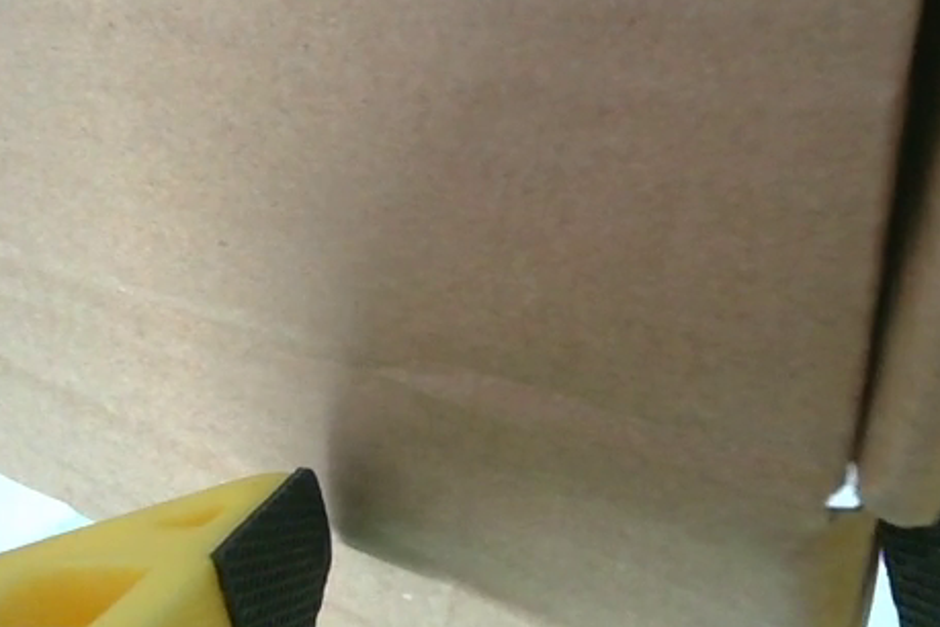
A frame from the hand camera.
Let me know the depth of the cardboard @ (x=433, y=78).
Approximately 7.9 cm
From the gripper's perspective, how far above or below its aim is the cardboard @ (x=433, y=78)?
4.9 cm up
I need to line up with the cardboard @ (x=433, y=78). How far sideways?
1.7 cm left
